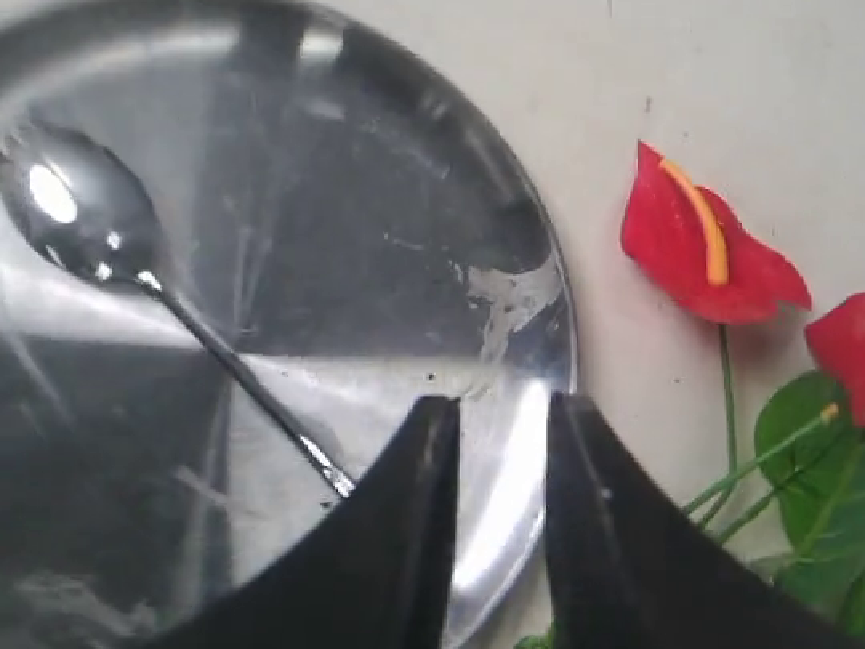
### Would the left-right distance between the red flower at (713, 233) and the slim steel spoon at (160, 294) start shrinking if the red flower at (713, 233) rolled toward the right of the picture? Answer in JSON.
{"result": "no"}

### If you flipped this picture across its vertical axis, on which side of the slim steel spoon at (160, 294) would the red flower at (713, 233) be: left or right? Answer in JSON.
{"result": "left"}

